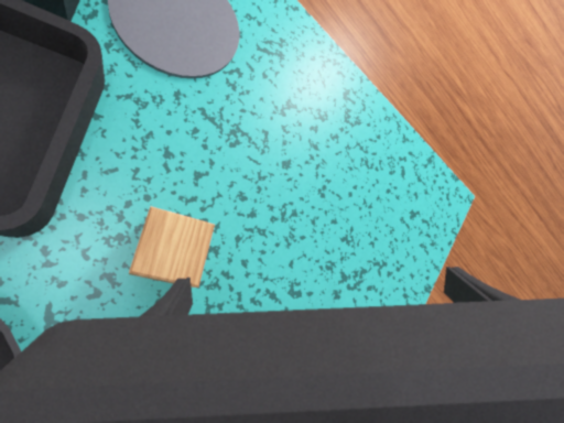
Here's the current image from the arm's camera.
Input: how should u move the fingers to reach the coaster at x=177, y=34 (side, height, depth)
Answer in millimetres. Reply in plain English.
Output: 90 millimetres left, 130 millimetres up and 161 millimetres forward to reach the coaster at x=177, y=34.
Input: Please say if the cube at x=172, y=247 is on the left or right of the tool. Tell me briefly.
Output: Looks like left.
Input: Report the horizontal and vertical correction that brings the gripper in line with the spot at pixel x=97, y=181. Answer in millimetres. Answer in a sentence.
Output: Move the gripper 133 millimetres left and 28 millimetres up.
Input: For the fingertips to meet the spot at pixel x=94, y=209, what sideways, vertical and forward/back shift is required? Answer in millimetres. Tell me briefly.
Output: Approximately 133 millimetres left, 11 millimetres up and 87 millimetres forward.
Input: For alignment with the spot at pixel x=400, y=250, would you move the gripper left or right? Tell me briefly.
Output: From what I can see, right.
